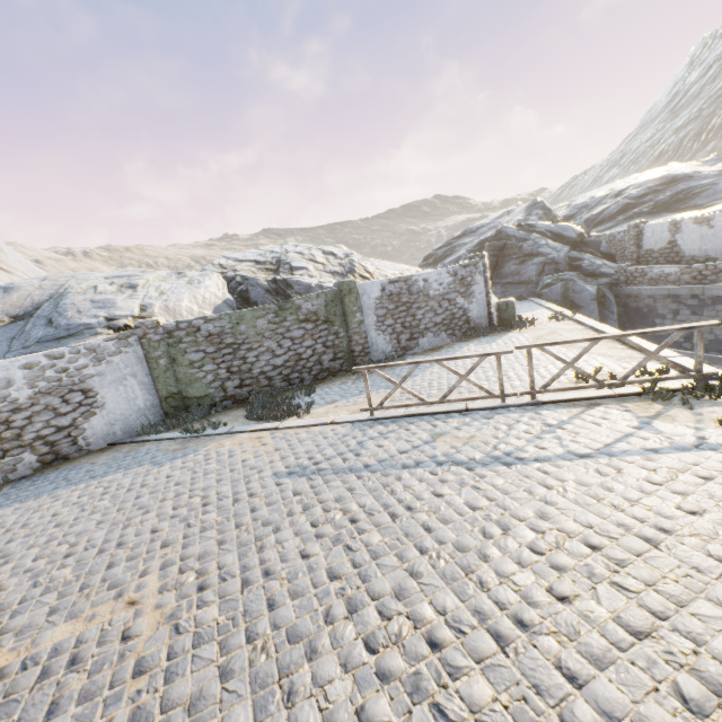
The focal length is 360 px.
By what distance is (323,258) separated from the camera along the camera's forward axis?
22047 mm

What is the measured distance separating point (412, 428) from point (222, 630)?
4755 millimetres

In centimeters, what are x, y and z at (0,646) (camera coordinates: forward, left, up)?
(407, 406, -322)

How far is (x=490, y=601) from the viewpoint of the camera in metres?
3.46

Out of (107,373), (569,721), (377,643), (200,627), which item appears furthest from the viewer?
(107,373)

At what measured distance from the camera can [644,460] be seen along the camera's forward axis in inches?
199

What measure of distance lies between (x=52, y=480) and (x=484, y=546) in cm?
989

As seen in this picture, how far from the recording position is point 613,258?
21.5 metres

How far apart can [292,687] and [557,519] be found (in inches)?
130

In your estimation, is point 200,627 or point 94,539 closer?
point 200,627

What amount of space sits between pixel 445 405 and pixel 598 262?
61.3 ft

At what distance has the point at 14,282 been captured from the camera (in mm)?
14656

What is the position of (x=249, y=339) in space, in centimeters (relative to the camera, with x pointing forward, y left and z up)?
(1168, 360, 71)

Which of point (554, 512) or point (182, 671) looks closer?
point (182, 671)

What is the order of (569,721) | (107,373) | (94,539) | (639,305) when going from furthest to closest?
(639,305) > (107,373) > (94,539) > (569,721)

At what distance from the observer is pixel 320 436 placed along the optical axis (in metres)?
8.05

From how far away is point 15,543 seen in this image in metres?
6.17

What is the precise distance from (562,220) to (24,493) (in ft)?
120

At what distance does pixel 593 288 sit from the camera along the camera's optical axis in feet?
64.8

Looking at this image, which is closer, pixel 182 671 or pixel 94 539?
pixel 182 671

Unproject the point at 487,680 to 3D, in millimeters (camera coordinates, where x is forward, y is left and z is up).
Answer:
(2822, -992, -2500)

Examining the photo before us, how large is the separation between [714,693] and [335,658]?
2.79m

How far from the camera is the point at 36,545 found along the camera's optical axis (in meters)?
5.97
